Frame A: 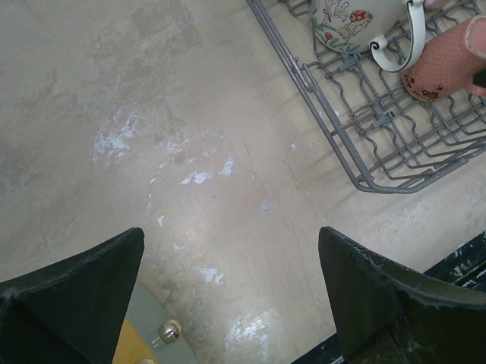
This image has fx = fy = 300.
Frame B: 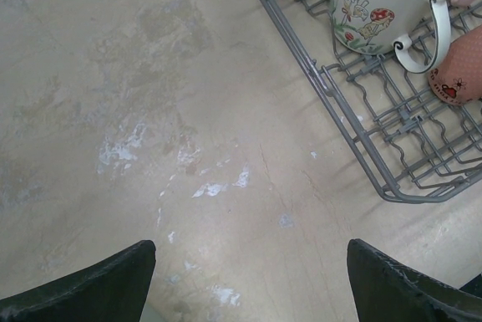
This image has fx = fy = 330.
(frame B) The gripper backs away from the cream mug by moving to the left.
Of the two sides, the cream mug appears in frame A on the right.
